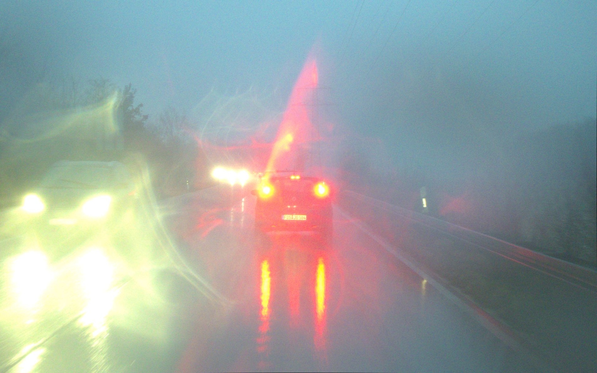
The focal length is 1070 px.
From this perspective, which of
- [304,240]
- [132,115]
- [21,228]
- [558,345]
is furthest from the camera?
[132,115]

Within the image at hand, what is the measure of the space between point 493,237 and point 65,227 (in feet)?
33.6

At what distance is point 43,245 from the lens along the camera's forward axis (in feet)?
74.5

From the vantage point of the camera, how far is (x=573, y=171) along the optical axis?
1217 centimetres

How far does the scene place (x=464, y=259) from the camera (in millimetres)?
18339

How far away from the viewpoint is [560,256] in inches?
472

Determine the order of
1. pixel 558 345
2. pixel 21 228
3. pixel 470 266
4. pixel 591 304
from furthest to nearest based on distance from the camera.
pixel 21 228, pixel 470 266, pixel 591 304, pixel 558 345

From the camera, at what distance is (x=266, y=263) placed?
71.1 feet

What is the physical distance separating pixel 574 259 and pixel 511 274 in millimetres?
2718

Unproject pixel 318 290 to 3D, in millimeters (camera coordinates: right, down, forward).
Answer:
(453, 2161, 21553)

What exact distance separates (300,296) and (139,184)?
4.44 meters

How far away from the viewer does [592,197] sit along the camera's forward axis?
1055 centimetres

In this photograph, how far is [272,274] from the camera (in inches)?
843

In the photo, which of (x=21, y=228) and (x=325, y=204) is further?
(x=21, y=228)

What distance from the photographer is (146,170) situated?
75.9 feet

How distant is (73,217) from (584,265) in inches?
528

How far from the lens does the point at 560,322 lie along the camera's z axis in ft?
34.1

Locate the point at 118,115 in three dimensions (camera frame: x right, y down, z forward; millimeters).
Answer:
(-7734, -2924, 46351)

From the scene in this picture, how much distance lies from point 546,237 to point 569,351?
5.25 m

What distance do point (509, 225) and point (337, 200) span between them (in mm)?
6794

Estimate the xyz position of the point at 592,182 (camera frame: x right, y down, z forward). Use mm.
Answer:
(3248, 0, 11684)

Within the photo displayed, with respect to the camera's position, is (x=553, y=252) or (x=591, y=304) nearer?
(x=591, y=304)

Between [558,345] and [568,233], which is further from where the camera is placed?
[568,233]
